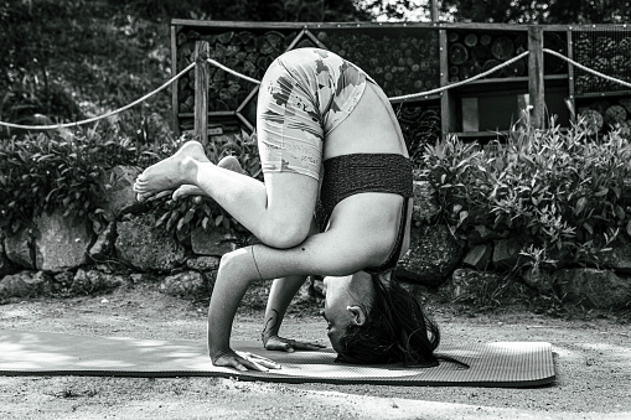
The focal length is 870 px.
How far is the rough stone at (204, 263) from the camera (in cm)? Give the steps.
Opposite edges: (185, 263), (219, 263)
Physical size ~ 22.8 cm
Size in the image = 219 - 185 = 34 px
Distance = focal length * physical size / size in the image = 870 * 22.8 / 34 = 583.4 cm
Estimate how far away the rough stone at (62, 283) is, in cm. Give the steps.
Opposite edges: (65, 270), (65, 294)
Physical size ~ 17.2 cm
Size in the image = 294 - 270 = 24 px
Distance = focal length * physical size / size in the image = 870 * 17.2 / 24 = 623.5 cm
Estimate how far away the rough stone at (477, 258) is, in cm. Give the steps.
Opposite edges: (463, 258), (491, 258)
Physical size ~ 17.9 cm
Size in the image = 491 - 463 = 28 px
Distance = focal length * physical size / size in the image = 870 * 17.9 / 28 = 556.2 cm
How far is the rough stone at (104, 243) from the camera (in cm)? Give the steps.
Opposite edges: (116, 222), (91, 259)
Physical size ~ 31.6 cm
Size in the image = sqrt((116 - 91)**2 + (259 - 222)**2) = 45 px
Distance = focal length * physical size / size in the image = 870 * 31.6 / 45 = 610.9 cm
